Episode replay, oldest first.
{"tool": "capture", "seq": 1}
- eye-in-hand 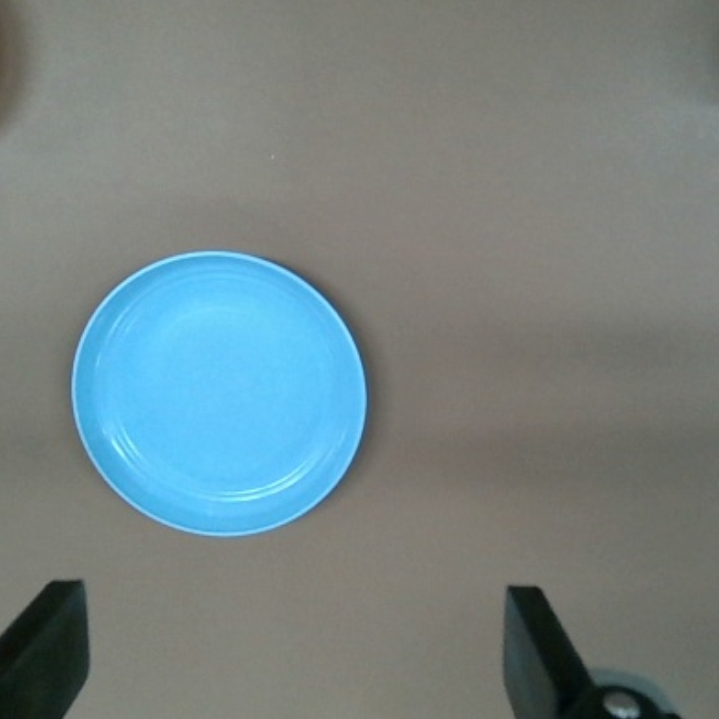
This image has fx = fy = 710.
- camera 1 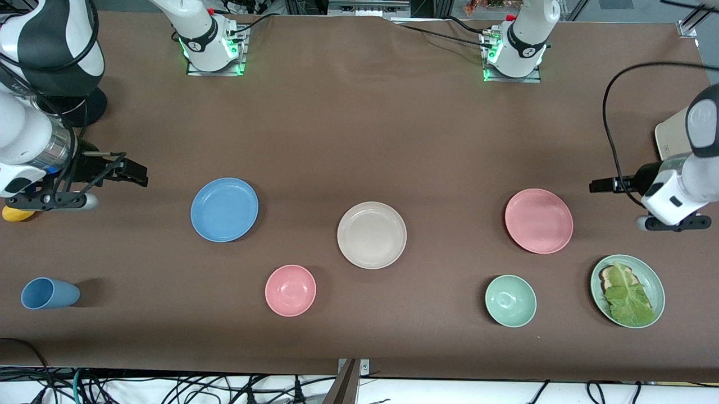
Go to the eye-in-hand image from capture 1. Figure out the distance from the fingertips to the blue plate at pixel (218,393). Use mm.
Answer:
347
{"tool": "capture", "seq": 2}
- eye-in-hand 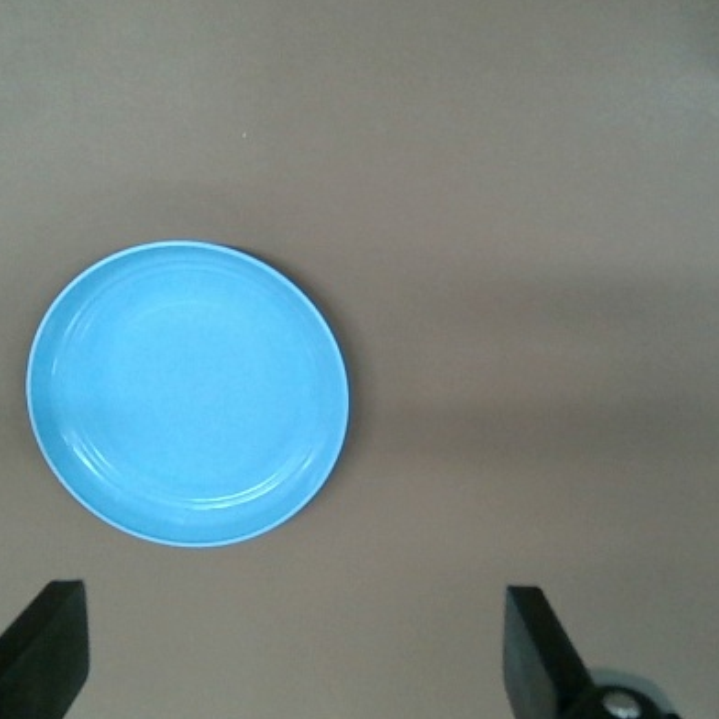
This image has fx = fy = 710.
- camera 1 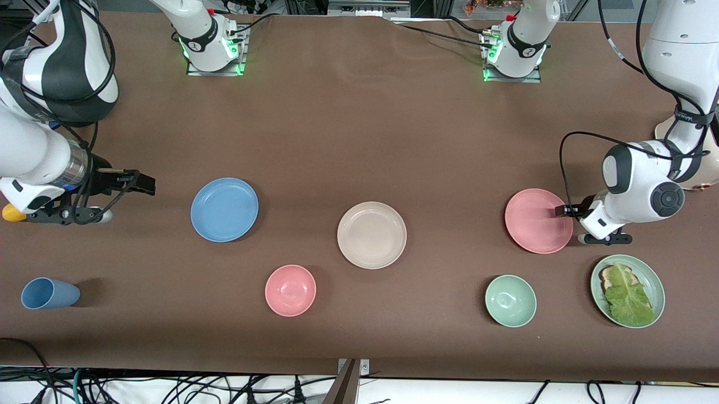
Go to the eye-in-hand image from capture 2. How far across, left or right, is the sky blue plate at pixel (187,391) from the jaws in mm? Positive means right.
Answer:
-91
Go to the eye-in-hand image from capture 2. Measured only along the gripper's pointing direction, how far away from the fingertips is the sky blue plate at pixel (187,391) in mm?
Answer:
298
